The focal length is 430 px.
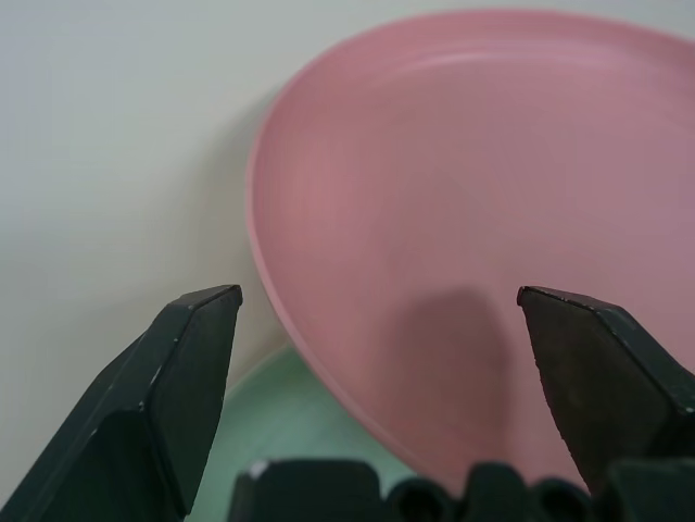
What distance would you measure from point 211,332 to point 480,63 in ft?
0.498

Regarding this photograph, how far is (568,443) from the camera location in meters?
0.081

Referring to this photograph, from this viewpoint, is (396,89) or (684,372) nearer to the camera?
(684,372)

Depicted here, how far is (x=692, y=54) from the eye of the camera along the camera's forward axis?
165mm

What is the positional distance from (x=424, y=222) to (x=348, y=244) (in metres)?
0.025

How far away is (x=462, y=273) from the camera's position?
121mm

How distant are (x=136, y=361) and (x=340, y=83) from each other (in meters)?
0.119

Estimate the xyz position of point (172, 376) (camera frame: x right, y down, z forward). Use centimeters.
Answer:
(-2.7, 1.7, 6.5)

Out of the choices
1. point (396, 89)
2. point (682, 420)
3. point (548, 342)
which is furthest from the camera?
point (396, 89)

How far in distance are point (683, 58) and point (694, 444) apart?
17.1cm

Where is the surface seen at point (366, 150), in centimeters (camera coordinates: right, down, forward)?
(0.6, -3.7, 14.0)

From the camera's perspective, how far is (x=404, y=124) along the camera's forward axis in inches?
5.86

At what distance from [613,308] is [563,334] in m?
0.011

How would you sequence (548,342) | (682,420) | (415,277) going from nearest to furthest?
(682,420)
(548,342)
(415,277)

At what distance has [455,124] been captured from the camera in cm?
15.3

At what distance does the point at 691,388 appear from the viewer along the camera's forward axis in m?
0.062

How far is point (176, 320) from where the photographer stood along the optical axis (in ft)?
0.243

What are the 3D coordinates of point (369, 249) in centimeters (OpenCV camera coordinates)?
(0.7, -0.4, 12.3)

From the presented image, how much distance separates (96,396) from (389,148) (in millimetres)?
111

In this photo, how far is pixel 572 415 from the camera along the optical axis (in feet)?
0.265

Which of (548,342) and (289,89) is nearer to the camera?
(548,342)

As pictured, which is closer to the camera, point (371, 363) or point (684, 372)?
point (684, 372)

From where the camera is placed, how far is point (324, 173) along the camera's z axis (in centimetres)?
13.2
